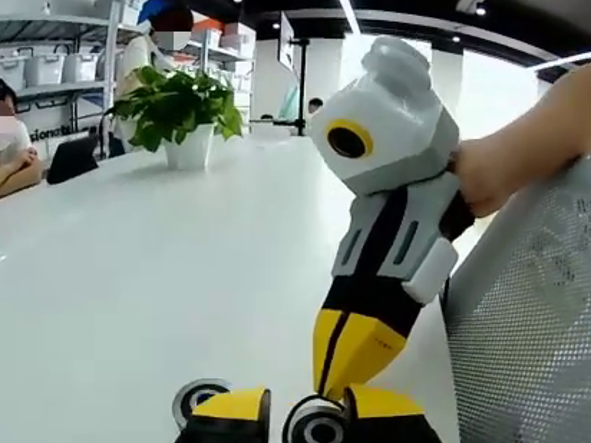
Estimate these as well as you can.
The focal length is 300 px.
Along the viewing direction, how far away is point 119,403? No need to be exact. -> Point 119,403 lies at roughly 14 cm from the camera.
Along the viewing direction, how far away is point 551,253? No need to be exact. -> Point 551,253 lies at roughly 18 cm from the camera.
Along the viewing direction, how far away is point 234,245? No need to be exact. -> Point 234,245 lies at roughly 37 cm from the camera.
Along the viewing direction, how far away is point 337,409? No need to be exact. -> Point 337,409 lies at roughly 14 cm from the camera.
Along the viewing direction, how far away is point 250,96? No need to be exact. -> Point 250,96 lies at roughly 485 cm from the camera.
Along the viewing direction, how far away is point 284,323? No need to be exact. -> Point 284,323 lies at roughly 24 cm from the camera.
